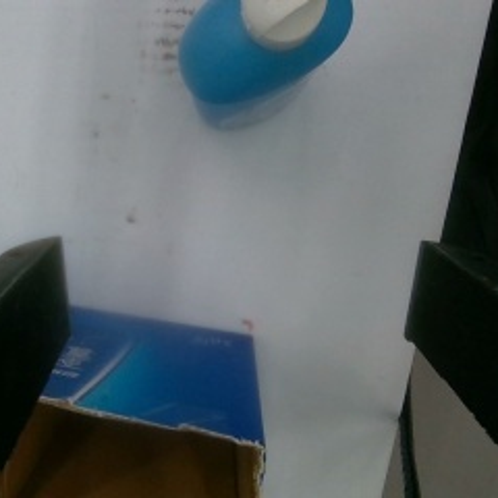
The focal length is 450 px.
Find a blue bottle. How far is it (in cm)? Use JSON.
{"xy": [256, 42], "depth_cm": 18.9}
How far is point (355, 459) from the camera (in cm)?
41.0
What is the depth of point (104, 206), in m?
0.386
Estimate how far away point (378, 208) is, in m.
0.369
